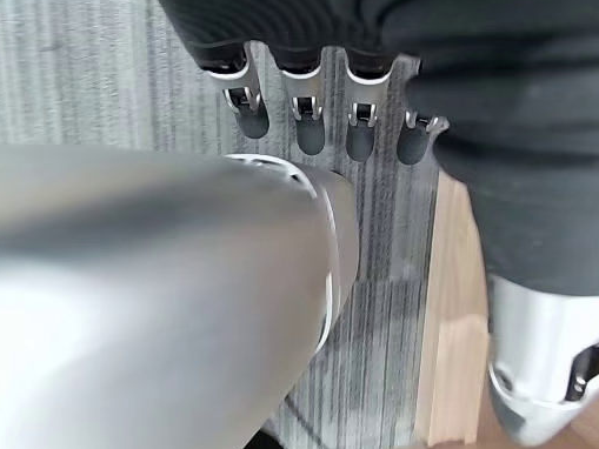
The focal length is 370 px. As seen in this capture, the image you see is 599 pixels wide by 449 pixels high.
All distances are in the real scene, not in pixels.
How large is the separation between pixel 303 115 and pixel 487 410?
0.747 m

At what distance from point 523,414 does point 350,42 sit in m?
0.080

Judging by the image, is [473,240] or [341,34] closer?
[341,34]

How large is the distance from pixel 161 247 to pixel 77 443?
0.040 m

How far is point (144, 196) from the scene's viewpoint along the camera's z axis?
98 mm

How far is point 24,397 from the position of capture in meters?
0.069

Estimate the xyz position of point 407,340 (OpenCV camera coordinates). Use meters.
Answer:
(0.223, 0.239, 0.734)

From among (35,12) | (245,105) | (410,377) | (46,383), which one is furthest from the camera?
(410,377)

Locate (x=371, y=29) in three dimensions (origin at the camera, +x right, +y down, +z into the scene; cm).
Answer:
(1.3, -3.4, 6.5)

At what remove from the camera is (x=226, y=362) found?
9.2 cm

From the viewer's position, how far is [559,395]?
2.25 inches

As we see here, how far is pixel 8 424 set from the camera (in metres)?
0.067

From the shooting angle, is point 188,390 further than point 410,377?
No

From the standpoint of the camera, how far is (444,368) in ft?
2.162

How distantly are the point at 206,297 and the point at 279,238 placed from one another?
1.20 inches

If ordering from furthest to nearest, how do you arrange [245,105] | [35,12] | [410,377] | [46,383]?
[410,377]
[35,12]
[245,105]
[46,383]

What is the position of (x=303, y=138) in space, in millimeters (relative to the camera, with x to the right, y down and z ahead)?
(2, -38, 168)

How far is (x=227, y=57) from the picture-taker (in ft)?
0.346

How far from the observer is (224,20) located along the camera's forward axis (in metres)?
0.078

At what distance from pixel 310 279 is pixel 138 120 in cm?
57.6

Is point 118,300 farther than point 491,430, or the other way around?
point 491,430

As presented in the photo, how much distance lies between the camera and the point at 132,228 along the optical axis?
0.089 metres
